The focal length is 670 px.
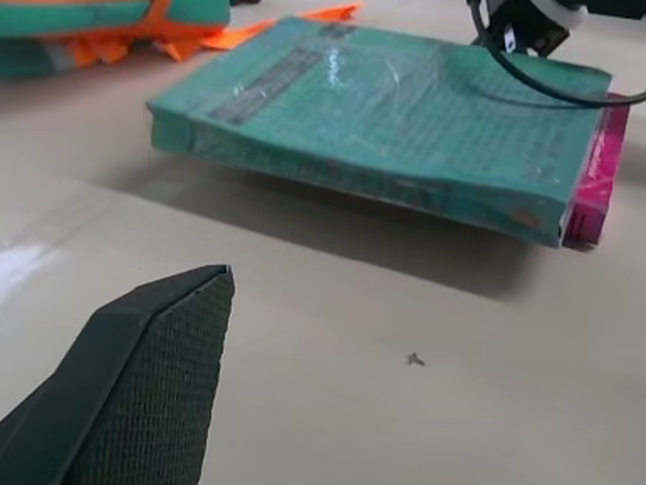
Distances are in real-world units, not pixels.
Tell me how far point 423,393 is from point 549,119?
18.3 centimetres

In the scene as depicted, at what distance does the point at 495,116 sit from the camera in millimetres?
362

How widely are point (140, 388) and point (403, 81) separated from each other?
0.352 meters

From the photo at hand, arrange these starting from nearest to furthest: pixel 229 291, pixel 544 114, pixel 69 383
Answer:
1. pixel 69 383
2. pixel 229 291
3. pixel 544 114

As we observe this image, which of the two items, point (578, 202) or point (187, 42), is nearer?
point (578, 202)

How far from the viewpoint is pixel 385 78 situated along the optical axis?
401 mm

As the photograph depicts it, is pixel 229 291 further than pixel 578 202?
No

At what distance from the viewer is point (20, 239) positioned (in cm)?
35.8

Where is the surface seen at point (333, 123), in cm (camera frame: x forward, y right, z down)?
(35.8, 0.6, -6.4)

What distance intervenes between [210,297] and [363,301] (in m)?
0.217

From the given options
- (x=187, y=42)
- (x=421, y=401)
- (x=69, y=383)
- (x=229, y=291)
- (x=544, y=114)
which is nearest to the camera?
(x=69, y=383)

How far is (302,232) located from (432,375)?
4.76 inches

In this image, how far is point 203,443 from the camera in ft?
0.300

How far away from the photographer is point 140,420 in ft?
0.232

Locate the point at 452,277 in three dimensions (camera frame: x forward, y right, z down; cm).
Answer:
(32.1, 6.4, 1.7)

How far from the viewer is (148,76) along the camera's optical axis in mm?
555

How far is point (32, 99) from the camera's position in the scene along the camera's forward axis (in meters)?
0.518

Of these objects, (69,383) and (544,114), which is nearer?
(69,383)

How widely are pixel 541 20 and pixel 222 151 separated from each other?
23.2 cm

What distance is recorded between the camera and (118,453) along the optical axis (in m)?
0.066

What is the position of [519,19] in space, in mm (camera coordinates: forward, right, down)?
(434, 133, -152)

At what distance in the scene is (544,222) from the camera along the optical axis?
298mm
